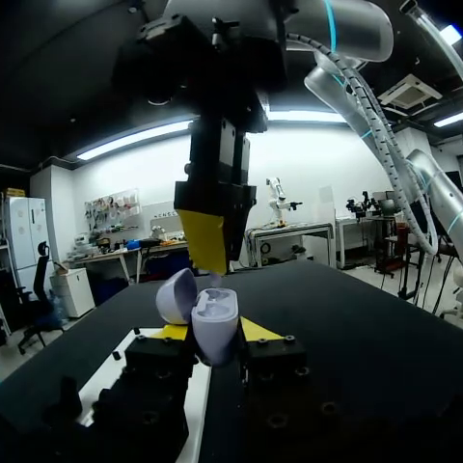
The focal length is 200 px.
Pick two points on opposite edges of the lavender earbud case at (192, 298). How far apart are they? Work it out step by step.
True span ≈ 4.6 cm
Endpoints: (169, 277), (233, 337)
Span in pixels = √((233 - 169)² + (337 - 277)²) = 88 px
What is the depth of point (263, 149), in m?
2.991
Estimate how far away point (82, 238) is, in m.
3.011
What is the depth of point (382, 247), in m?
2.480
